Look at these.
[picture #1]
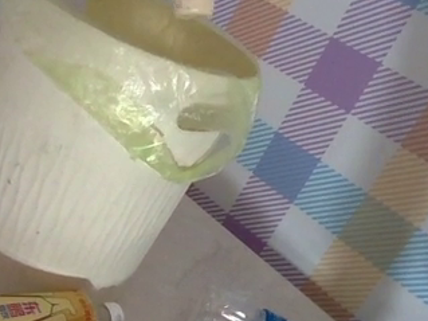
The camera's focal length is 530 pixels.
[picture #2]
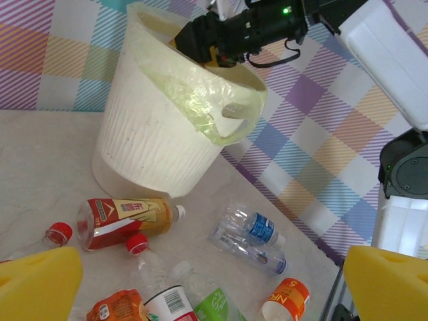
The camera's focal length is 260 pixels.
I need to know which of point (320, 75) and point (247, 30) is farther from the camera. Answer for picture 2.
Of point (320, 75) and point (247, 30), the one farther from the camera is point (320, 75).
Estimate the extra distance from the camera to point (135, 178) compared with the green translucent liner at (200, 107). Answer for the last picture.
Behind the green translucent liner at (200, 107), at a greater camera distance, sits point (135, 178), by 90 mm.
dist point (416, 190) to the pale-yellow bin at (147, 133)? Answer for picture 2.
The vector from point (416, 190) to the pale-yellow bin at (147, 133) has a length of 380 mm.
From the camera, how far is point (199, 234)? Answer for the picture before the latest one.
The range from the camera to point (199, 234) is 818 mm.
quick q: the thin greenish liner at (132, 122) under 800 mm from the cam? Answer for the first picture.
yes
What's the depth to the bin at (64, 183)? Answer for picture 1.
In camera coordinates, the bin at (64, 183) has a depth of 436 mm.
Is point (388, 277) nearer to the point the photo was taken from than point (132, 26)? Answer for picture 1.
no
